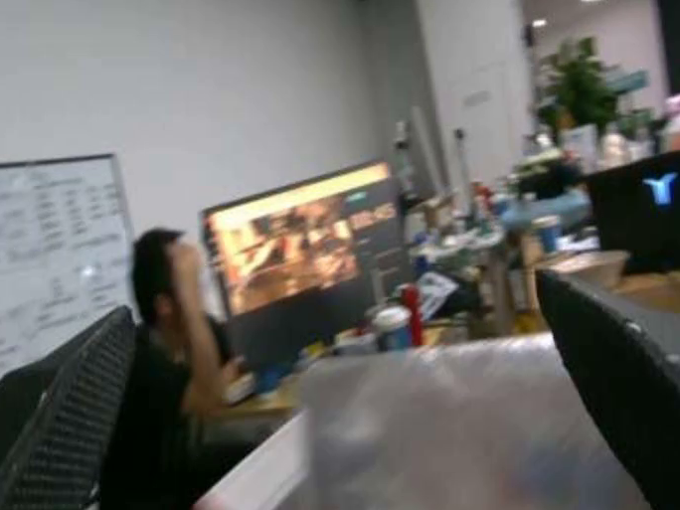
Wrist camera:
Query: I want to know how far pixel 167,420 is from pixel 587,6. Report lengths in feet. Reply in plain English.
Result: The direct distance between pixel 167,420 and pixel 587,6 works out to 18.8 ft.
Query: What's the 3D distance pixel 24,7 to pixel 273,65 (feet)? Reply in plain English.
Result: The estimated distance from pixel 273,65 to pixel 24,7 is 7.3 ft.
Query: Can you tell how far pixel 167,420 is from the camera (feet)? Reply in plain English.
Result: From the viewpoint of this photo, pixel 167,420 is 5.0 ft away.
Query: Report the depth value at pixel 463,140. Report lengths in feet. Reply in plain English.
Result: Measured from the camera, pixel 463,140 is 17.4 ft away.
Query: Let me know the depth of pixel 273,65. Report lengths in feet. Reply in plain English.
Result: Along the camera's viewing axis, pixel 273,65 is 14.1 ft out.
Query: How far back from the lens is pixel 372,298 (feet)? Reply in plain English.
Result: Seen from the camera, pixel 372,298 lies at a depth of 4.8 ft.
